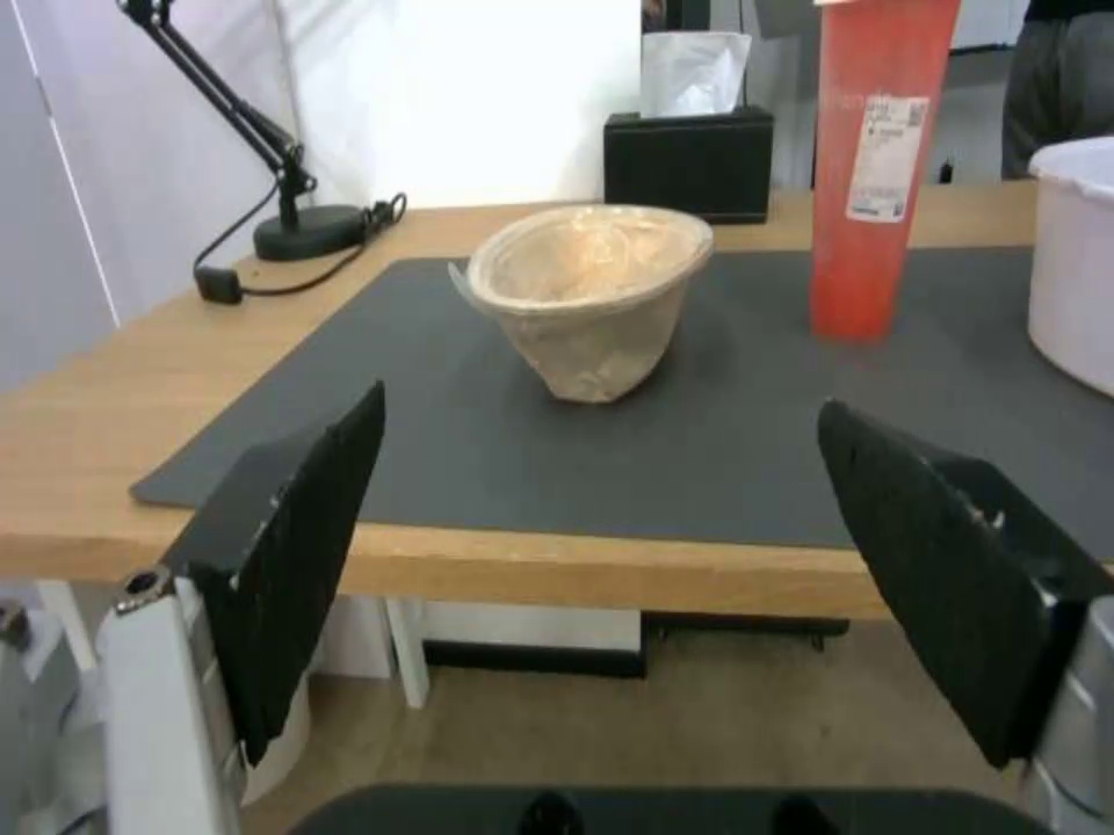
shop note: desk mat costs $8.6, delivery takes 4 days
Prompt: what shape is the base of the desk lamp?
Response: round, like a thick disc

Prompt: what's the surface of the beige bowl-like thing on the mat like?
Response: it looks wrinkled and uneven, with a slightly shiny, crinkly finish.

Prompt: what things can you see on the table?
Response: a lamp, a beige bowl-like container, a tissue box, a tall red container, a white tub and a dark mat

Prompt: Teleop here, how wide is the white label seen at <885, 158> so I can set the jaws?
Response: Something like 3.8 cm.

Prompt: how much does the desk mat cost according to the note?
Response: the desk mat costs $8.6.

